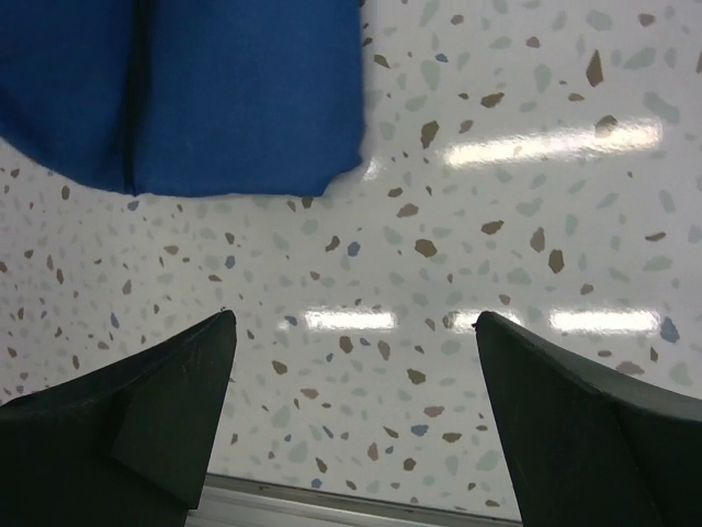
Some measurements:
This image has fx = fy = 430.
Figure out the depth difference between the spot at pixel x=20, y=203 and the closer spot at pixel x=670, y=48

How much farther the spot at pixel x=20, y=203 is than the spot at pixel x=670, y=48 from the camera: 25.1cm.

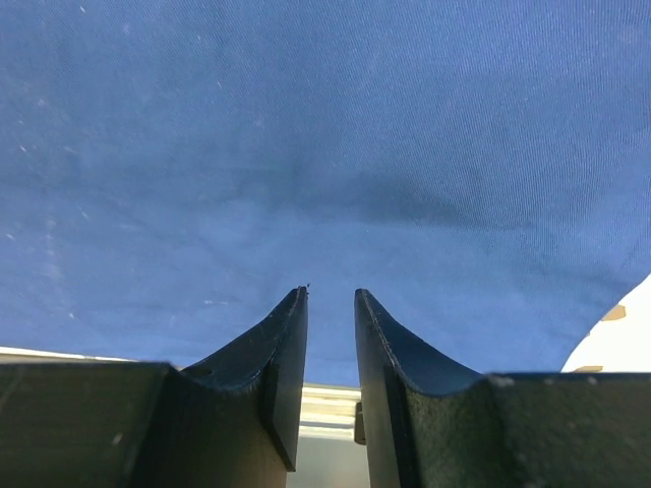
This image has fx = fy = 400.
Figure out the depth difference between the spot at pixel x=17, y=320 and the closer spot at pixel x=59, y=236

How much farther the spot at pixel x=17, y=320 is than the spot at pixel x=59, y=236 from the camera: 6.4cm.

